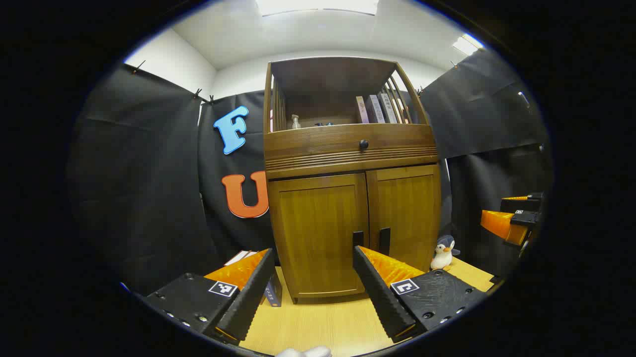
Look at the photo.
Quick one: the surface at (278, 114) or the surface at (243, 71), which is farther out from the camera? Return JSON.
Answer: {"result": "surface at (243, 71)"}
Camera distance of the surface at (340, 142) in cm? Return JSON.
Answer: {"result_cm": 41.3}
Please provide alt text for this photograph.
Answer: A wooden cabinet stands before black curtains, with robotic gripper jaws in the foreground.
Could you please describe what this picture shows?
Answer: The picture shows a wooden cabinet with two closed doors, a drawer and an open shelf holding books, flanked by large decorative letters and a plush penguin, with black and orange gripper fingers in the foreground.
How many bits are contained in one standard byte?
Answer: Eight bits
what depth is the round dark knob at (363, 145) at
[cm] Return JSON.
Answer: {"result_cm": 40.3}
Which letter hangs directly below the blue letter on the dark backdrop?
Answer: The red letter U
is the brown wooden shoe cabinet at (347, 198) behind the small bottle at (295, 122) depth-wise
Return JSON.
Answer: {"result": false}
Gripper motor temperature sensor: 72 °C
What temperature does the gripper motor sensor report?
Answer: 72 °C
